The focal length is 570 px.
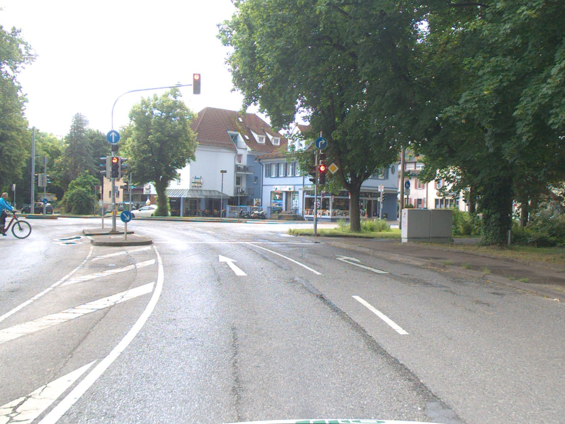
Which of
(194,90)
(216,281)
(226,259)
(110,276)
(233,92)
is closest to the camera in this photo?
(216,281)

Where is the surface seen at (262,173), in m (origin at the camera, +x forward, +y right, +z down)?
(73.11, -2.52, -4.66)

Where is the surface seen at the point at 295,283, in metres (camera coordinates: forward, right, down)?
(11.20, 0.26, 1.33)

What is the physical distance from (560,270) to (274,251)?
343 inches

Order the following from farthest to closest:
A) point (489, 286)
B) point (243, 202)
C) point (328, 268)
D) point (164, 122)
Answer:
1. point (243, 202)
2. point (164, 122)
3. point (328, 268)
4. point (489, 286)

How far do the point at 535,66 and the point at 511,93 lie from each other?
0.91m

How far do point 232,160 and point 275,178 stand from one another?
310 inches

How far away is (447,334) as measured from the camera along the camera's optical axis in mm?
6718

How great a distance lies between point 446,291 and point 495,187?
1055 cm

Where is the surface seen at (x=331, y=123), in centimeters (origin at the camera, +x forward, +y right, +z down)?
(3151, 272, -470)

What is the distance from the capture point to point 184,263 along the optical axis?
1502 centimetres

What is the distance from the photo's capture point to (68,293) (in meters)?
10.00

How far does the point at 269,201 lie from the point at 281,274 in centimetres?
5938

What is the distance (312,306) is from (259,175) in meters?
71.3

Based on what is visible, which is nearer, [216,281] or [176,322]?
[176,322]

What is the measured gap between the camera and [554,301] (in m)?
8.91

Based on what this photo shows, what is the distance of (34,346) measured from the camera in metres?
6.37

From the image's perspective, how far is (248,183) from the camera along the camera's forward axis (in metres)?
78.5

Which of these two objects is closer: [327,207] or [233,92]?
[233,92]

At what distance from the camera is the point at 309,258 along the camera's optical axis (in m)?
16.2

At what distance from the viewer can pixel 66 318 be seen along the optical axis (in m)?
7.91

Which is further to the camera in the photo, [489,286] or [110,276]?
[110,276]

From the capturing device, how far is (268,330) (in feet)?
23.4
